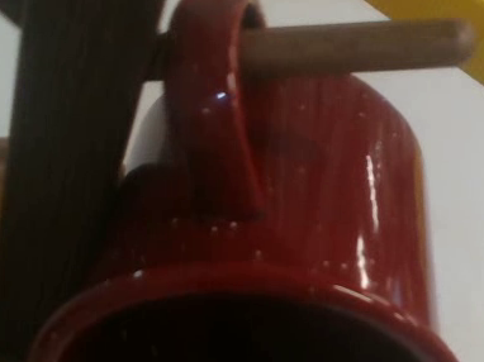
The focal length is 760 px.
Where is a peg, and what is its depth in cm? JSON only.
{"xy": [354, 47], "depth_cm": 14.8}
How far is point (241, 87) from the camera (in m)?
0.15
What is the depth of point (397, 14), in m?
0.73
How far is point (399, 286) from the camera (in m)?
0.16
